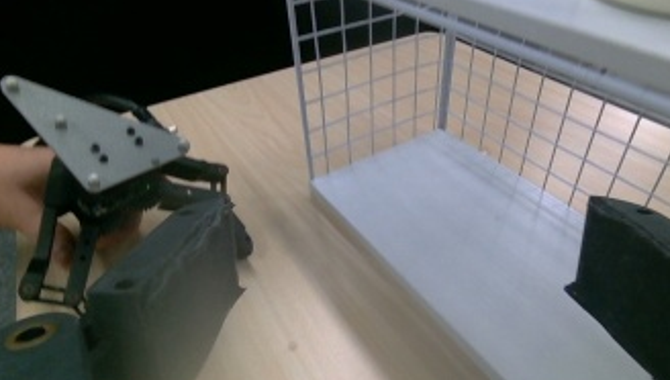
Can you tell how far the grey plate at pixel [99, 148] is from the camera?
The grey plate at pixel [99, 148] lies at roughly 25.6cm from the camera.
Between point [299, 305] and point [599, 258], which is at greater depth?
Given point [299, 305] and point [599, 258], the farther one from the lens is point [299, 305].
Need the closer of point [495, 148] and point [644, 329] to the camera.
Of point [495, 148] and point [644, 329], nearest the camera position is point [644, 329].
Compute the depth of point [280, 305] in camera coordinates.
The distance from the camera to point [280, 305] is 30.9cm.
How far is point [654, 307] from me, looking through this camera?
From the look of it, point [654, 307] is 7.2cm from the camera.
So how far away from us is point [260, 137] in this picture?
The distance from the camera to point [260, 137] is 49.0cm.
